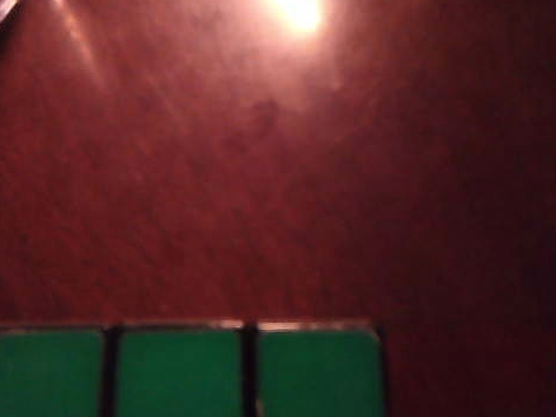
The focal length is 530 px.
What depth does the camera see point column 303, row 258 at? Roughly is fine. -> about 14 centimetres
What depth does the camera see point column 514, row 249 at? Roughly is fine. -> about 15 centimetres
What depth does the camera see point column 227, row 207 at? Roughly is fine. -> about 14 centimetres
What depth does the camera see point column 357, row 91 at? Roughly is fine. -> about 16 centimetres
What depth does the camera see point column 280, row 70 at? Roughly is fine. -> about 16 centimetres
